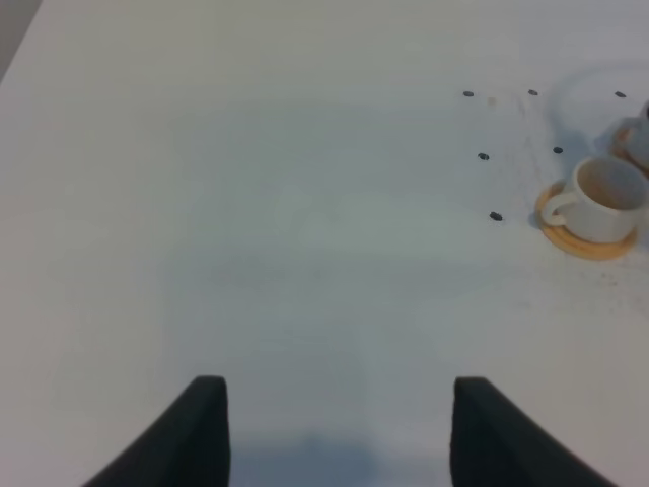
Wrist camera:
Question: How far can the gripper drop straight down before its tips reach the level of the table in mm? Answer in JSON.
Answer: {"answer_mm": 198}

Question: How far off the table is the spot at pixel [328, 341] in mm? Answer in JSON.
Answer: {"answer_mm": 0}

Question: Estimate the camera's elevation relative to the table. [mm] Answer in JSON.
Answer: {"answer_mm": 313}

